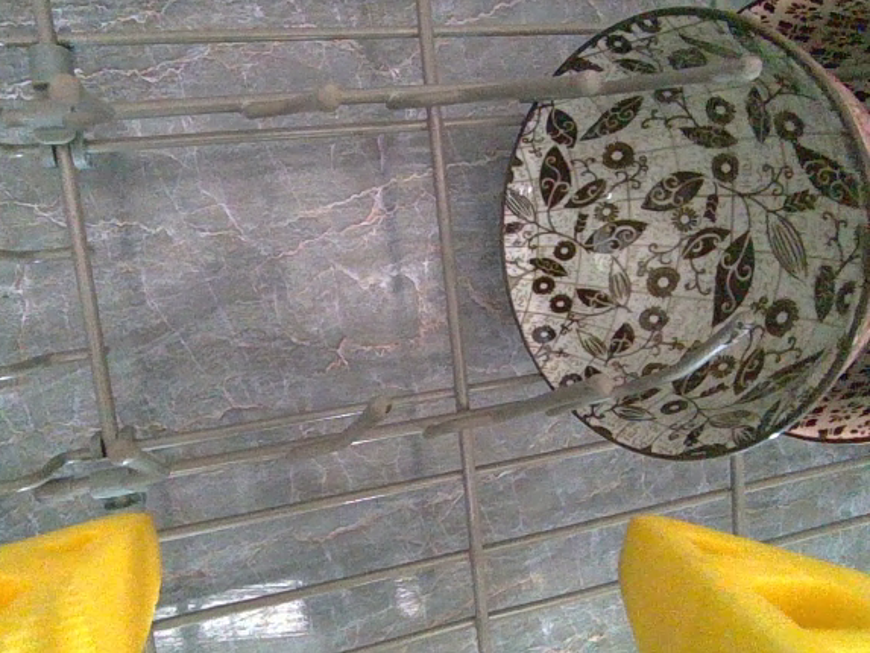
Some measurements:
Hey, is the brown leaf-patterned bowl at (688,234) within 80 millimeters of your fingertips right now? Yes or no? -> No
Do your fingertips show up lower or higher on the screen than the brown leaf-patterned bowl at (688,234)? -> Lower
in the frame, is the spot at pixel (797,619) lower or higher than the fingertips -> Lower
